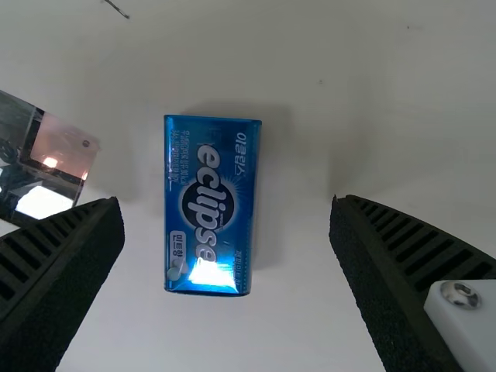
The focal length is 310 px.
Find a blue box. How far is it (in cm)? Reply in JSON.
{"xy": [211, 151], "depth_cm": 11.7}
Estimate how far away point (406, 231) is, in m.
0.086
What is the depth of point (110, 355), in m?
0.163
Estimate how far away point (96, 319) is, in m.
0.159
